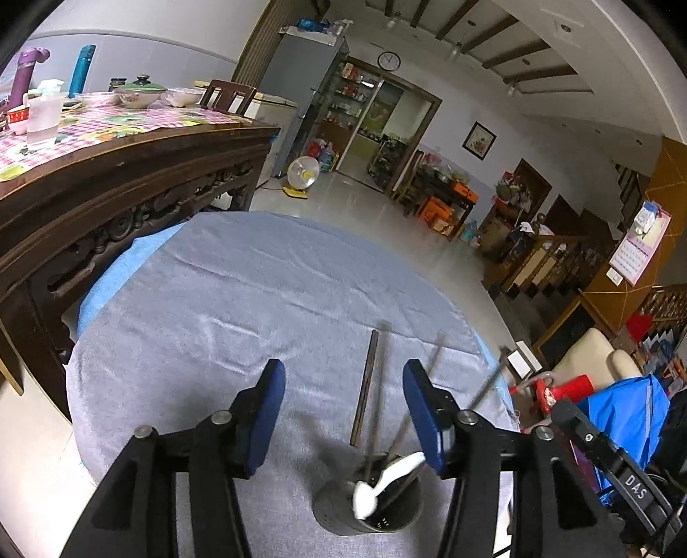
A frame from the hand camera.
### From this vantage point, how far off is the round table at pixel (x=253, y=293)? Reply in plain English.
It's roughly 45.2 cm from the lens.

